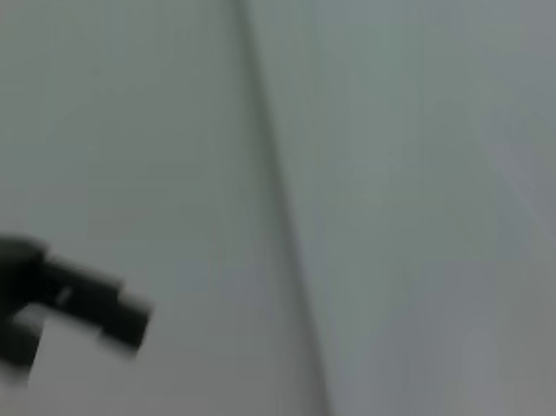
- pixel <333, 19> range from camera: 84.8 cm
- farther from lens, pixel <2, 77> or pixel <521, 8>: Pixel <2, 77>
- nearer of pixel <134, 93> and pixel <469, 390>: Pixel <469, 390>
